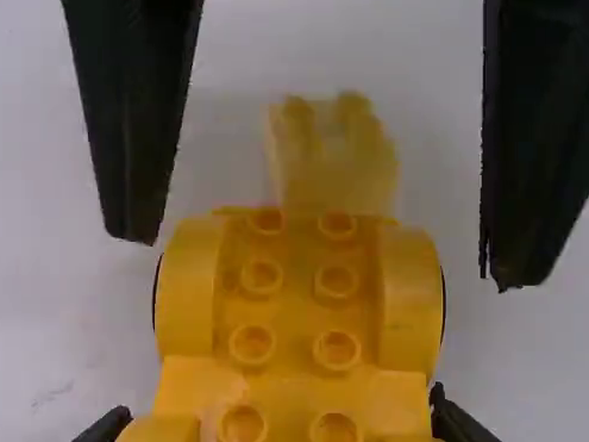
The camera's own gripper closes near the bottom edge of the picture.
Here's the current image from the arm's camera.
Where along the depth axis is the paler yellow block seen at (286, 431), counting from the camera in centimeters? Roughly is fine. 8 cm.
